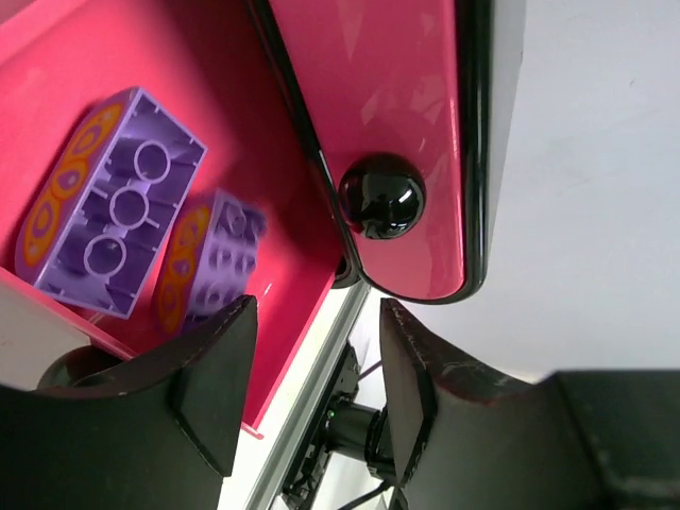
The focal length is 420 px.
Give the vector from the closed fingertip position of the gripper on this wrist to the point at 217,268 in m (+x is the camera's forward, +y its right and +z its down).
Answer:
(0.011, -0.039, -0.013)

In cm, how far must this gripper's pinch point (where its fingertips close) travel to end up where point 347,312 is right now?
41.6

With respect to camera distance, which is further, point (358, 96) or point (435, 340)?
point (358, 96)

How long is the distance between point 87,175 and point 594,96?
48.8 centimetres

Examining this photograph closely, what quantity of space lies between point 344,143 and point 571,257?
1.756 feet

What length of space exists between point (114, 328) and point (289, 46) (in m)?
0.108

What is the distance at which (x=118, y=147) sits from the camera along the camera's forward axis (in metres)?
0.119

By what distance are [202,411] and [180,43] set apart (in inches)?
4.84

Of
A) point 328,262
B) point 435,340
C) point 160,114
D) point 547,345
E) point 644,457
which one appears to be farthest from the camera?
point 547,345

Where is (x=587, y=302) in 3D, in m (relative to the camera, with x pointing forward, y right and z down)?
(0.610, 0.376, 0.064)

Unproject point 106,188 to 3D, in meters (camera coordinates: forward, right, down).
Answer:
(0.116, -0.063, -0.020)

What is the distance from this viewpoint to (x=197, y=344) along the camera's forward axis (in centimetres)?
9.7

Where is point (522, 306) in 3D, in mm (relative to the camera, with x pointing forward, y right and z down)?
(663, 304, 76)

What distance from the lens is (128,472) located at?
62 mm

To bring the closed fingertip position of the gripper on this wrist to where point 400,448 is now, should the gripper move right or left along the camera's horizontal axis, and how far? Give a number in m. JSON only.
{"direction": "right", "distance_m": 0.022}

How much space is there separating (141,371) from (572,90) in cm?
49.8

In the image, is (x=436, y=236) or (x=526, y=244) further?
(x=526, y=244)

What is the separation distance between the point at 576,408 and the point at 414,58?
0.106 m

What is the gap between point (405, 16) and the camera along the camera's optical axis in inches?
4.23

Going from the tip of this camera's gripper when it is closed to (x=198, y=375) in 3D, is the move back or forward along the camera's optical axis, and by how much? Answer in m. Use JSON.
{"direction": "back", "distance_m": 0.063}

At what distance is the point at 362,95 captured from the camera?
0.129m

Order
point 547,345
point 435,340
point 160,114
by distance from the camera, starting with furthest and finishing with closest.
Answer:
point 547,345, point 160,114, point 435,340

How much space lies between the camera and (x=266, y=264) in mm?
225

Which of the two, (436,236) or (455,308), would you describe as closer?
(436,236)

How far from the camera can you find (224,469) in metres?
0.106

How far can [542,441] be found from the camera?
4.0 centimetres

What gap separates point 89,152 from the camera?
0.371ft
